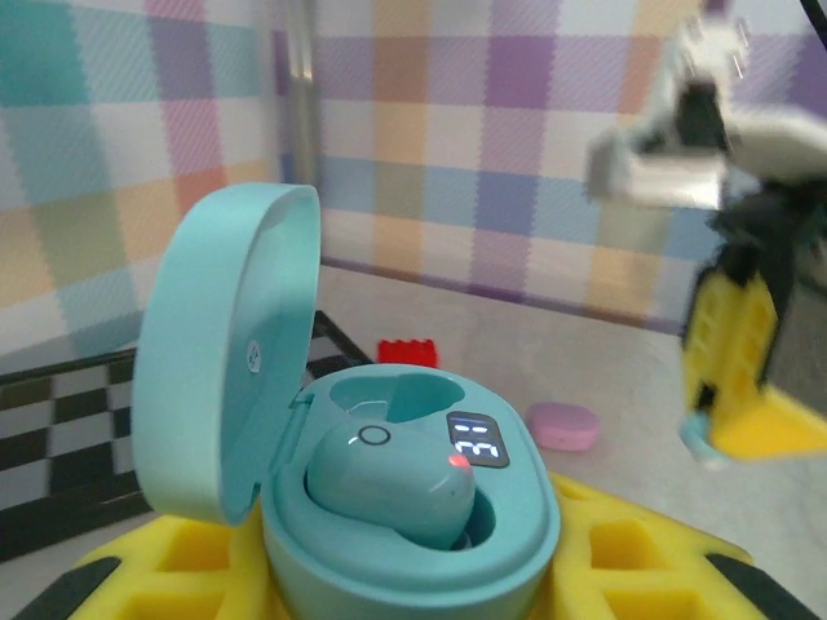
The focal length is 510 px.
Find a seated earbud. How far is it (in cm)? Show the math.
Location: (388, 481)
Endpoints: (314, 450), (472, 505)
Apparent size = √((472 − 314)² + (505 − 450)²) = 167 px
True size ≈ 2.1 cm
Distance from the camera = focal length × true size ÷ apparent size = 510 × 2.1 ÷ 167 = 6.4 cm
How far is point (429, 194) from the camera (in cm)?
79.1
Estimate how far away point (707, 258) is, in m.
0.657
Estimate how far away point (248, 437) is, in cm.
7.5
